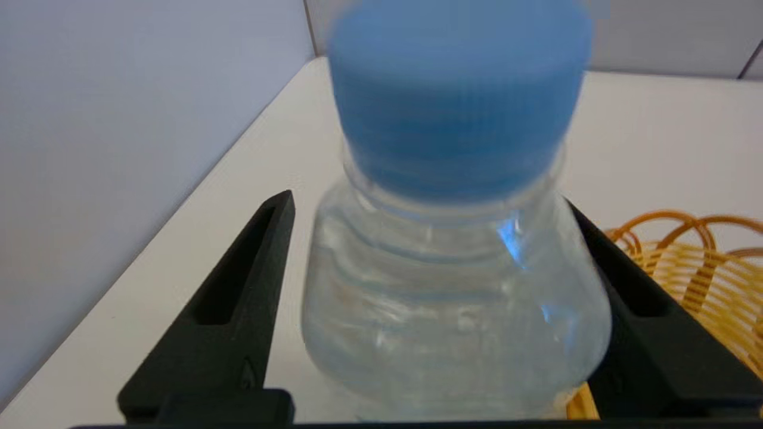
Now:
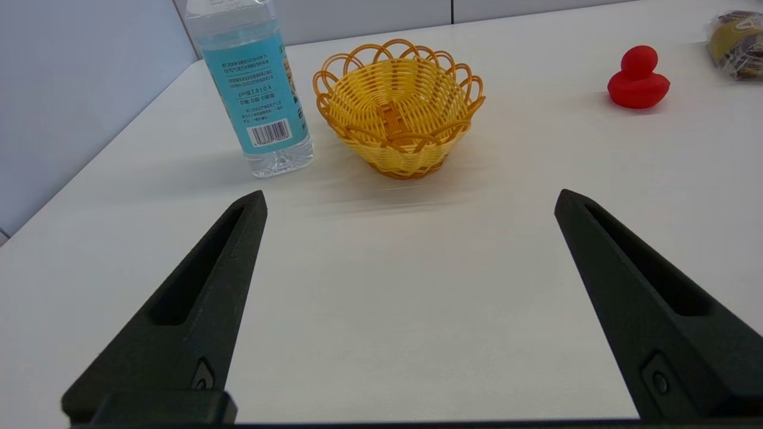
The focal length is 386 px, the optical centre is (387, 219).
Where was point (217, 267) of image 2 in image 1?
on the gripper
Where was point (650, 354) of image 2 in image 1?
on the gripper
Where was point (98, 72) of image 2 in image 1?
[164, 110]
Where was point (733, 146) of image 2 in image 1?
out of view
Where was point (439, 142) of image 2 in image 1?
out of view
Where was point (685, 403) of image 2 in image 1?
on the gripper
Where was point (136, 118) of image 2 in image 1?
[212, 169]
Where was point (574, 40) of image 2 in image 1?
out of view
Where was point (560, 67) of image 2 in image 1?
out of view
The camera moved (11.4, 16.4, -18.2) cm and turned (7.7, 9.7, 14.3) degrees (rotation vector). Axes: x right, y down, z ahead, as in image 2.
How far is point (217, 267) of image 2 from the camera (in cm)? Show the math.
Match in image 1: it moves with the camera, so can't triangulate
Depth ≈ 8.5 cm
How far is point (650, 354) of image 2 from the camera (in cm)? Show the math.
Match in image 1: it moves with the camera, so can't triangulate
Depth ≈ 7.6 cm
